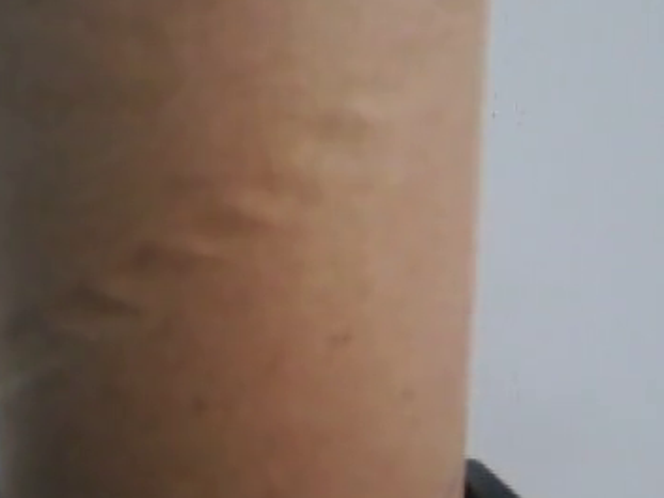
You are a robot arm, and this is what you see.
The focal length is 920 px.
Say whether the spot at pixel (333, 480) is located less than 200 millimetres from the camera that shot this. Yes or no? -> yes
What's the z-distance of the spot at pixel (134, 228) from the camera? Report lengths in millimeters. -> The depth is 74 millimetres.
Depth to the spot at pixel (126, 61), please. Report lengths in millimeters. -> Approximately 72 millimetres.
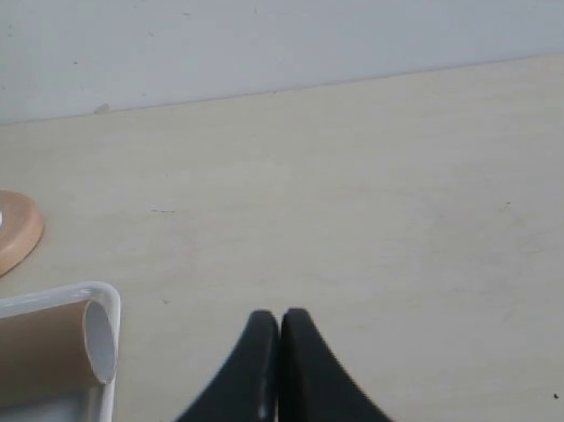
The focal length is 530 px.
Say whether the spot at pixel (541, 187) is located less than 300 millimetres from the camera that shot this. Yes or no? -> no
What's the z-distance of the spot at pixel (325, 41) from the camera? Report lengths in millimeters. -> The depth is 643 millimetres.
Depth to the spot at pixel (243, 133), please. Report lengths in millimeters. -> Approximately 593 millimetres.
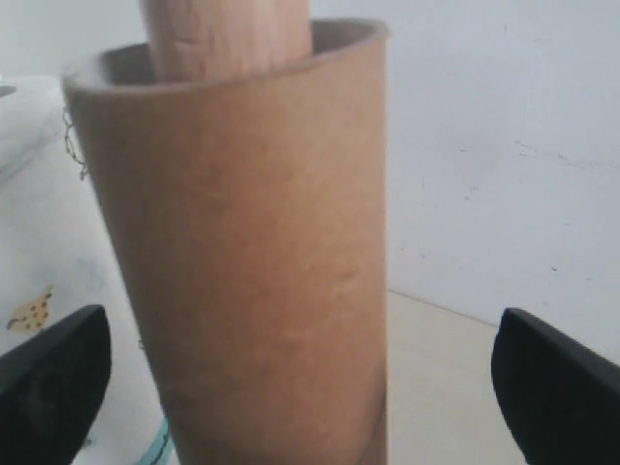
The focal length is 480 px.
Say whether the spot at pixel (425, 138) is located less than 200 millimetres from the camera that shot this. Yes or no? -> no
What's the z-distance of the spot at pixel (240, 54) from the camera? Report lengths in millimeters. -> The depth is 64 millimetres.
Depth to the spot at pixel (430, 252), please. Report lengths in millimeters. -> Approximately 409 millimetres.
